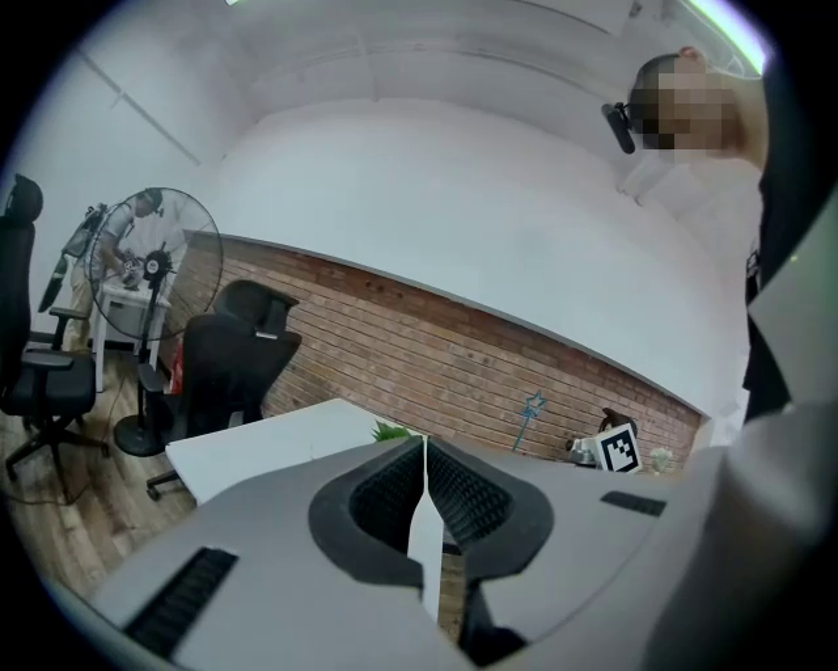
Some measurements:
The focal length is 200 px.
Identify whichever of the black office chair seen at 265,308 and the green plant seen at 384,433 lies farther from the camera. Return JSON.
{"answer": "black office chair"}

